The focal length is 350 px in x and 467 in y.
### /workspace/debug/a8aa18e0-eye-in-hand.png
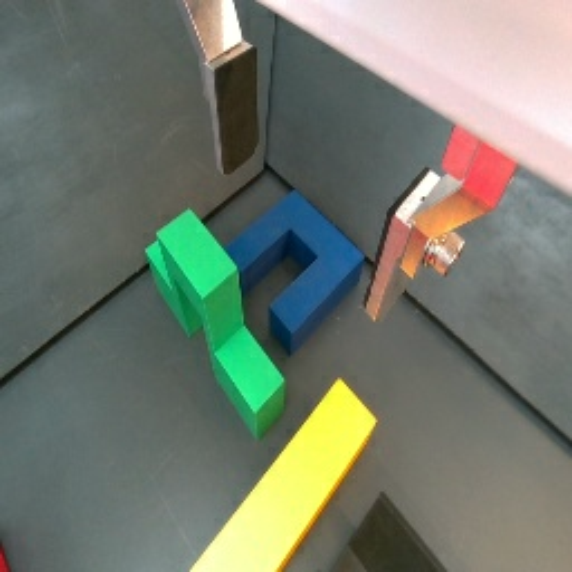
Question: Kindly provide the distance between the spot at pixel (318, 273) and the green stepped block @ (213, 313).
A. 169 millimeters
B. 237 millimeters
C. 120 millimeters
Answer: C. 120 millimeters

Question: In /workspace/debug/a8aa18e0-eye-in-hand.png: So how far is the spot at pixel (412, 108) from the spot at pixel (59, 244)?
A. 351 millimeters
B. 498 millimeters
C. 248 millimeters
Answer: A. 351 millimeters

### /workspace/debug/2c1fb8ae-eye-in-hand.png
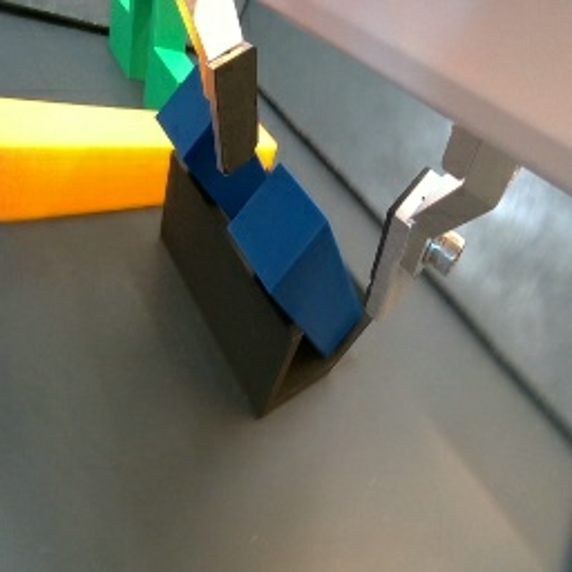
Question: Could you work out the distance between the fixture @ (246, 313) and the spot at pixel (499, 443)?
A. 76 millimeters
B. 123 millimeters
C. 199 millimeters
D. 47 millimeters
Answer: C. 199 millimeters

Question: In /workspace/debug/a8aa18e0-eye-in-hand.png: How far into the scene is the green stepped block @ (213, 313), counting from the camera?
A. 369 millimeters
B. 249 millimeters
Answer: B. 249 millimeters

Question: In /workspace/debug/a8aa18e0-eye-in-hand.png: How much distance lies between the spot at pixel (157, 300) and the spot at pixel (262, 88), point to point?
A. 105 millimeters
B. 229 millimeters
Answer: B. 229 millimeters

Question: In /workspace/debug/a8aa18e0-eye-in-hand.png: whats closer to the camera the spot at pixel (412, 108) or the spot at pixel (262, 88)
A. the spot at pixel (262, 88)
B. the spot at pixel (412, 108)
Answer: B. the spot at pixel (412, 108)

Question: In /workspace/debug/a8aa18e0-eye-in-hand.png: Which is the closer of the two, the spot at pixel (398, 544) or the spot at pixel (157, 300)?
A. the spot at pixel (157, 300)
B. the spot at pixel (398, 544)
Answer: B. the spot at pixel (398, 544)

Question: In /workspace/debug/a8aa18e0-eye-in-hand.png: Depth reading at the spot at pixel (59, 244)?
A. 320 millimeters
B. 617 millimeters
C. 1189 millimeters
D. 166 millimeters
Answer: A. 320 millimeters

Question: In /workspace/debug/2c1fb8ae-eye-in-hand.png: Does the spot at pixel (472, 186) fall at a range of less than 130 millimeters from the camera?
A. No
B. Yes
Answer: B. Yes

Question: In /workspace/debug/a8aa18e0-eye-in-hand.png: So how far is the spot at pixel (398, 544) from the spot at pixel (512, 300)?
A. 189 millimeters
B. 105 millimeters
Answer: A. 189 millimeters

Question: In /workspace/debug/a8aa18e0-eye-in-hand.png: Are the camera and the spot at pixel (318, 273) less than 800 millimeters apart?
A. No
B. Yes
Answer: B. Yes

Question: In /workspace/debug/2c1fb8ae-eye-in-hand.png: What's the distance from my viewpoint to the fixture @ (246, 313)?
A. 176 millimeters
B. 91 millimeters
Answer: A. 176 millimeters

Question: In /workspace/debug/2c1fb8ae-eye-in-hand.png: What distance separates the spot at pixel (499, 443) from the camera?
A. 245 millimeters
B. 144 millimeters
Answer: A. 245 millimeters

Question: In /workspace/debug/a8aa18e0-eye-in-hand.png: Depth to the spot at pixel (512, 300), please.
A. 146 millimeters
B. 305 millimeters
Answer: B. 305 millimeters

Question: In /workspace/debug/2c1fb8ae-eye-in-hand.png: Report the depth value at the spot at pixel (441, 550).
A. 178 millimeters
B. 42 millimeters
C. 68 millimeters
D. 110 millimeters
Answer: A. 178 millimeters

